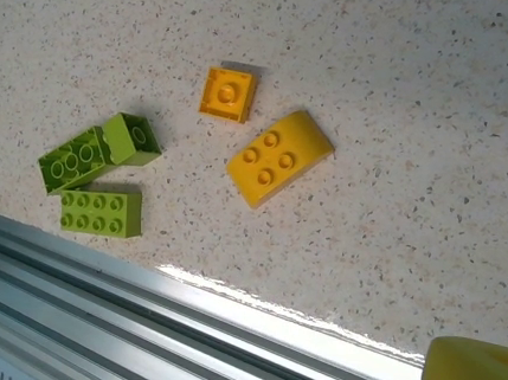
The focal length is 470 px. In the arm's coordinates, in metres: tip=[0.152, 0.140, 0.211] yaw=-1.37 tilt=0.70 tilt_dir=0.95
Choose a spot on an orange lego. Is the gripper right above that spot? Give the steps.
Orange lego: pixel (294, 145)
Spot straight below the gripper: (364, 255)
Gap right in the picture ≈ -0.035 m
Gap up in the picture ≈ 0.064 m
Picture right, in the arm's axes = (cos(yaw), sin(yaw)) = (cos(-1.37), sin(-1.37)) = (0.199, -0.980)
Picture up, in the arm's axes = (-sin(yaw), cos(yaw)) = (0.980, 0.199)
Move = gap right * picture right + gap up * picture up = -0.035 * (0.199, -0.980) + 0.064 * (0.980, 0.199) = (0.056, 0.047) m
New position = tip + move = (0.152, 0.140) + (0.056, 0.047) = (0.208, 0.187) m
Length of the move = sqrt(0.056^2 + 0.047^2) = 0.073 m
Lined up (within 0.02 m)? 0.073 >= 0.02, so no
